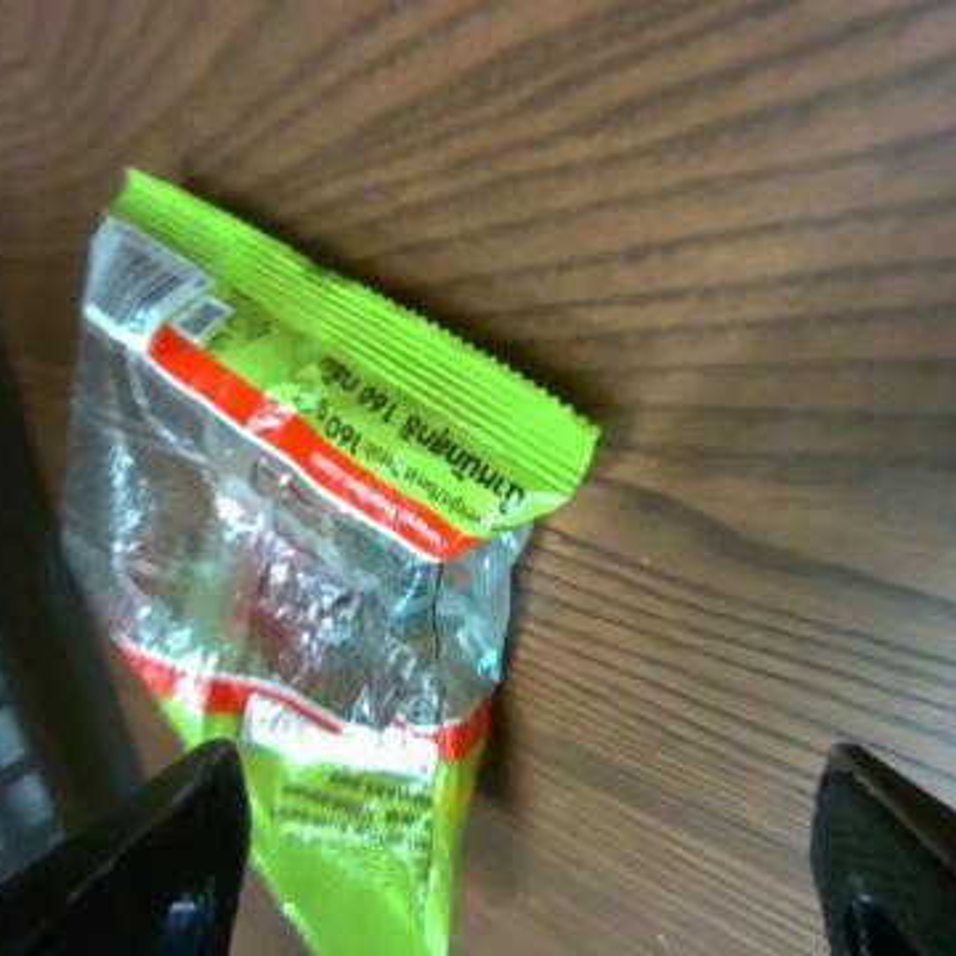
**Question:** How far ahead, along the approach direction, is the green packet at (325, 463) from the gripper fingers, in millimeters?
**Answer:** Roughly 78 mm ahead of the tips.

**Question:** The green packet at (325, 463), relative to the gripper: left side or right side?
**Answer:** Pretty sure it's left.

